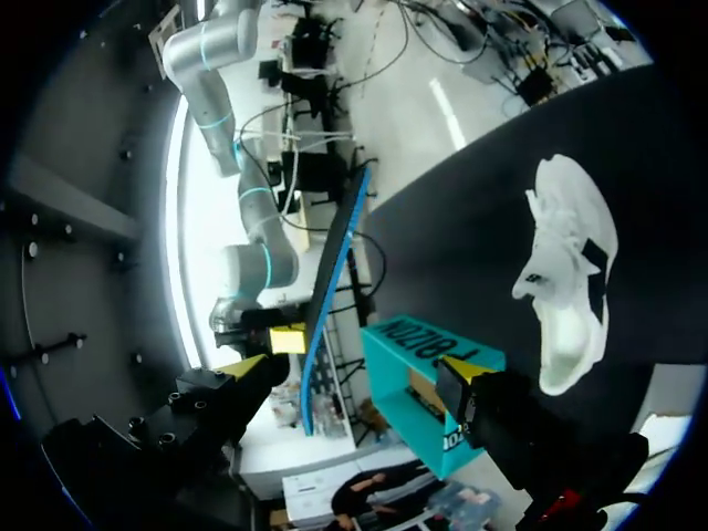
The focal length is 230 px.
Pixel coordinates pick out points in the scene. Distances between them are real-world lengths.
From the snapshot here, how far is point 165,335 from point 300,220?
7.789 ft

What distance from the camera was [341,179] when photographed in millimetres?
2243

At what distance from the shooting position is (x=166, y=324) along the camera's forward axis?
87.80 inches

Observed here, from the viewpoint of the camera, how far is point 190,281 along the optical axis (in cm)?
260.4

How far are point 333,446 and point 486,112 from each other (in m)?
4.026

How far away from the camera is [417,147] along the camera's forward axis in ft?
5.171

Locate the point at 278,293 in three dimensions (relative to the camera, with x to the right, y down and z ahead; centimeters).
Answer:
(-100.2, 27.9, 289.4)

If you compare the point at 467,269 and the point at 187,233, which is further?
the point at 187,233

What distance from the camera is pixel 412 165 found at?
1699mm

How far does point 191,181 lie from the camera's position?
258.4cm

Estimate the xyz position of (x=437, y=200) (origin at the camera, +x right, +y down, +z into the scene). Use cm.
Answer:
(18.4, -16.1, 49.0)

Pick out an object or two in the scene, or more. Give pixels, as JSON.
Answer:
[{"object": "insole", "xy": [333, 267]}, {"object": "sneaker", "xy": [569, 278]}]

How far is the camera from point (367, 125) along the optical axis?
2.169m

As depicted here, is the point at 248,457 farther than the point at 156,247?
Yes

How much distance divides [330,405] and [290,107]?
4.134 m

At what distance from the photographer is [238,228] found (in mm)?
2828

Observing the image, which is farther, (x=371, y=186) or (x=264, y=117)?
(x=264, y=117)

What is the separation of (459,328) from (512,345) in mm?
151
